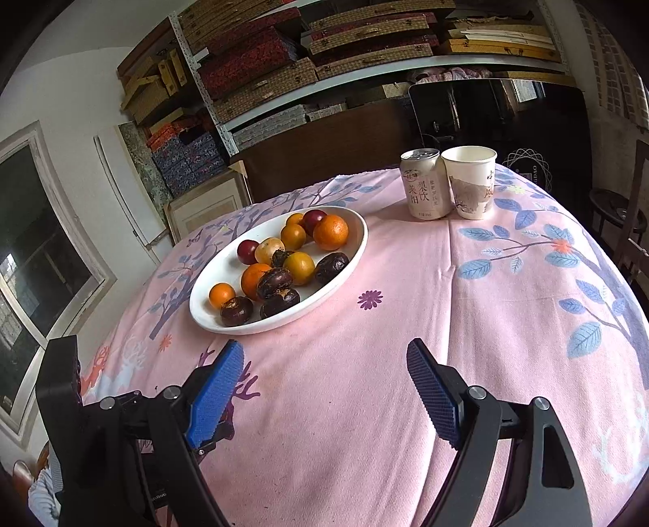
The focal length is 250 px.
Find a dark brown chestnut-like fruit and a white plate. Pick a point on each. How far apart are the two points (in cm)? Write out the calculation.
Dark brown chestnut-like fruit: at (284, 299), depth ≈ 22.6 cm
White plate: at (224, 268), depth ≈ 38.3 cm
Difference across the image ≈ 13.3 cm
Depth difference = 38.3 − 22.6 = 15.7 cm
Total distance = √(difference across the image² + depth difference²) = √(13.3² + 15.7²) = 20.6 cm
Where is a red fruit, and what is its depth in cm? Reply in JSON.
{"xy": [246, 249], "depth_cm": 36.0}
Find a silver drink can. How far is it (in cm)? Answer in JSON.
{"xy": [422, 167], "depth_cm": 27.4}
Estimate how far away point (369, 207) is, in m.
0.402
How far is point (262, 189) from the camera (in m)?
1.197
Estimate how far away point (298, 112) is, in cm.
100.8
